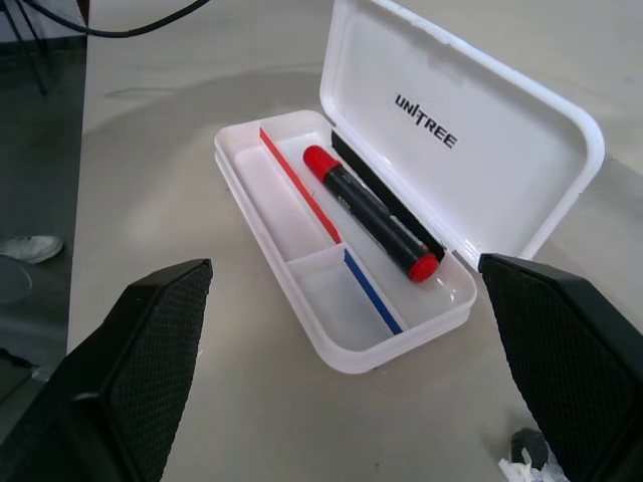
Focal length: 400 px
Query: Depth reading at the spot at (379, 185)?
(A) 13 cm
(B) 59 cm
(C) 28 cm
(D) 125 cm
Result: (C) 28 cm
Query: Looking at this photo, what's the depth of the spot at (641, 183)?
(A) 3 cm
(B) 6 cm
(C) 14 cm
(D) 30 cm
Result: (D) 30 cm
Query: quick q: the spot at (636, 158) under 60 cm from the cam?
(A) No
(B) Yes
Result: (B) Yes
